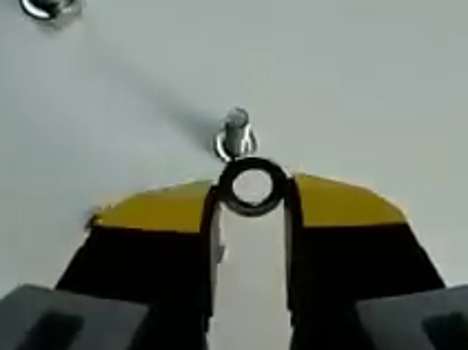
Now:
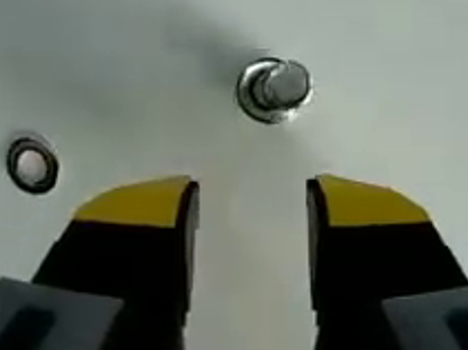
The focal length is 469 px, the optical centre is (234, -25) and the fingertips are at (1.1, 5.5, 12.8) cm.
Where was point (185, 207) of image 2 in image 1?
[210, 212]
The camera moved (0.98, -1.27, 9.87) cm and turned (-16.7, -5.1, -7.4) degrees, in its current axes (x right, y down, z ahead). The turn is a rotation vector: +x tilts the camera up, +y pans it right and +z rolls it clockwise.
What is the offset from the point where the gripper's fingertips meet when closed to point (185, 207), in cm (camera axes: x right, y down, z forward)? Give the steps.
Same point in image 1: (210, 212)
Lens distortion: noticeable, but triangulation still works here
Without the rotation = (210, 212) rotated by (16.7, 5.1, 7.4) degrees = (233, 57)
Disparity in y = 57 - 207 = -150 px
Pixels from centre = 57 - (-25) = 82 px
Depth = (focal length · move down - pixels from centre · move ahead) / disparity = (469 · (-1.27) - 82 · 9.87) / (-150) = (-595.63 - 809.34) / (-150) = -1404.97 / (-150) = 9.4 cm
Right of the camera ≈ -1.1 cm
Down from the camera ≈ 5.1 cm
Offset = (right, down, depth) - fingertips = (-1.1, 5.1, 9.4) - (1.1, 5.5, 12.8) = (-2.2, -0.4, -3.4) cm
Would closing now pinch that exact spot? maybe
